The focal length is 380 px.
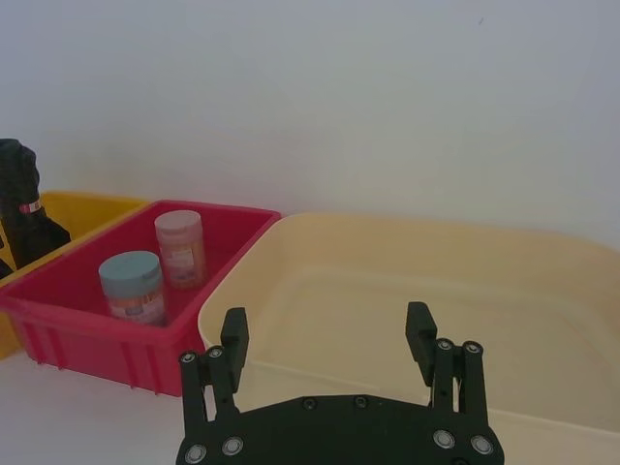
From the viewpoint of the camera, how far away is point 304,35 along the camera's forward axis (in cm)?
39.0

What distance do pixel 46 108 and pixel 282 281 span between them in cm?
40.4

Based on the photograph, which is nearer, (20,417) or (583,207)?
(20,417)

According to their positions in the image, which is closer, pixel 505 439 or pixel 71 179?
pixel 505 439

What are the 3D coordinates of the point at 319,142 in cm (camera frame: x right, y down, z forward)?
(0.9, -10.2, 43.7)

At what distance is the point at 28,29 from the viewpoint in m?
0.47

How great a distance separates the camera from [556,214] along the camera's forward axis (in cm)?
39.3

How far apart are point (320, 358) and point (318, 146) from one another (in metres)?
0.23

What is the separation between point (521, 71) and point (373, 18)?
0.481 feet

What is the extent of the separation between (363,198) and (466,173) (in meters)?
0.12

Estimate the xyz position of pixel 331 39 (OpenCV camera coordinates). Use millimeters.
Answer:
(21, -196, 384)

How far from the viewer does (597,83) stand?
0.33 metres

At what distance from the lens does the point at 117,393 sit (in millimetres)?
311

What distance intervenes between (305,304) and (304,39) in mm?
280

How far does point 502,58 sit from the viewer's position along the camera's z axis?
1.140ft

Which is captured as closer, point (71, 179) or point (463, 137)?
point (463, 137)

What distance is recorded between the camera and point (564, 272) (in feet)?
1.30

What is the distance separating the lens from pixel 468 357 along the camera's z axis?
14.2 centimetres

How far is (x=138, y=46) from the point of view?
443 mm

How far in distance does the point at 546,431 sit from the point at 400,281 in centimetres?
26.2

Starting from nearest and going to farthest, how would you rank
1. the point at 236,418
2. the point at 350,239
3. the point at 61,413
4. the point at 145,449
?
the point at 236,418
the point at 145,449
the point at 61,413
the point at 350,239

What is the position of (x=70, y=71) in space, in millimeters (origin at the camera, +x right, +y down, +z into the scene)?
(-307, -205, 479)

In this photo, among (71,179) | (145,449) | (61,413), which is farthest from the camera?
(71,179)
